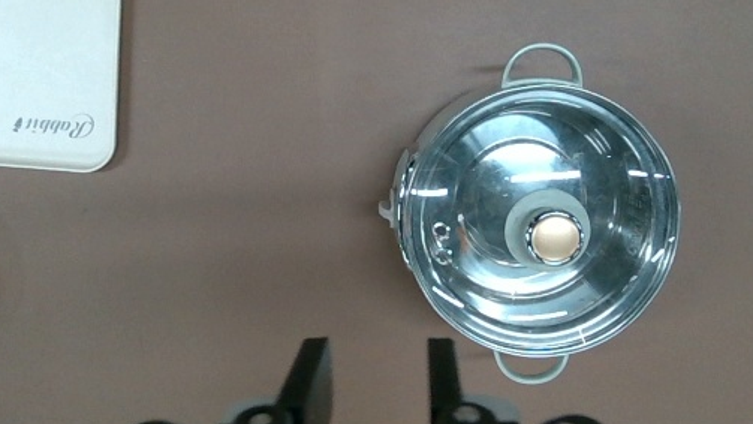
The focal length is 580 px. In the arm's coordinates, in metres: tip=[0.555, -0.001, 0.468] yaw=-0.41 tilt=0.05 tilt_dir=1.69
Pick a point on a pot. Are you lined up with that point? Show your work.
Pot: pixel (530, 209)
Where the gripper would land: (410, 195)
Offset right in the image ≈ 0.097 m
Offset up in the image ≈ -0.004 m
Image right, in the arm's axes = (cos(yaw), sin(yaw)) = (cos(-0.41), sin(-0.41)) = (0.917, -0.399)
Image up, in the arm's axes = (-sin(yaw), cos(yaw)) = (0.399, 0.917)
Move = offset right * image right + offset up * image up = 0.097 * (0.917, -0.399) + (-0.004) * (0.399, 0.917) = (0.087, -0.042) m
Target = tip + move = (0.555, -0.001) + (0.087, -0.042) = (0.642, -0.043) m
Distance to move = sqrt(0.087^2 + (-0.042)^2) = 0.097 m
Lined up (within 0.02 m)? 0.097 >= 0.02, so no
